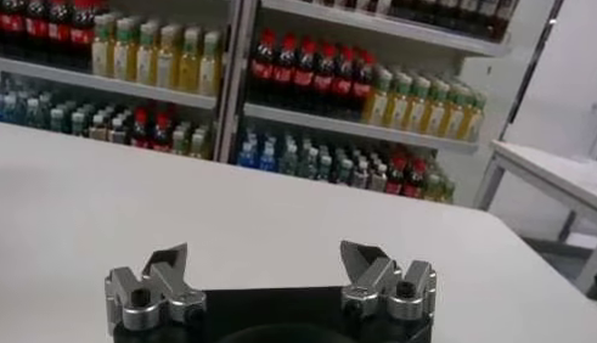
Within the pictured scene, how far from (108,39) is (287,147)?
2.343ft

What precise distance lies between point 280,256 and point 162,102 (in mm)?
1301

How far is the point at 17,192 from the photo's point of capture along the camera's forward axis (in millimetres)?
441

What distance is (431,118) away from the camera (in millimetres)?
1522

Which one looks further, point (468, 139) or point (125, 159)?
point (468, 139)

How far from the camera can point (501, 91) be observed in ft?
5.673

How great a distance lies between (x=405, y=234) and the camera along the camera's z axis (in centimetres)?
56.8

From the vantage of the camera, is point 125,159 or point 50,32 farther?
point 50,32

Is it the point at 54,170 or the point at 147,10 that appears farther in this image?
the point at 147,10

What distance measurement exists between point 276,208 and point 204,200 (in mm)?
98

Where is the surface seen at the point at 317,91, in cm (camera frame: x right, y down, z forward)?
(6.6, -28.1, 145.8)

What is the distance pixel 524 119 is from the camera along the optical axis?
2.109 m

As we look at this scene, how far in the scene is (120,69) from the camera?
135.5 cm

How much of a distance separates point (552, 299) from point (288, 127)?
1.305m

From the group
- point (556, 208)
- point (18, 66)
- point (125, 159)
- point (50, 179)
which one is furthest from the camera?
point (556, 208)

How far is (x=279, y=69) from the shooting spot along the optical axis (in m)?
1.414

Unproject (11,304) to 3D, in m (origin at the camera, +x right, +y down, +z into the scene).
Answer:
(-0.225, 0.104, 0.296)

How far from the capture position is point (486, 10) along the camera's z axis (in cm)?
142.9

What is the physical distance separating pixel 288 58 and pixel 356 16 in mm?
261

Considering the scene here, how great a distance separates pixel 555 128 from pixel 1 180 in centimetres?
238.7

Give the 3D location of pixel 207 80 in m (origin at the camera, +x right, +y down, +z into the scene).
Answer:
(-0.317, -0.311, 1.392)

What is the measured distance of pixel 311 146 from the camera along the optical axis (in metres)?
1.656

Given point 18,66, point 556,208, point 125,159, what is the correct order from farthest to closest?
1. point 556,208
2. point 18,66
3. point 125,159
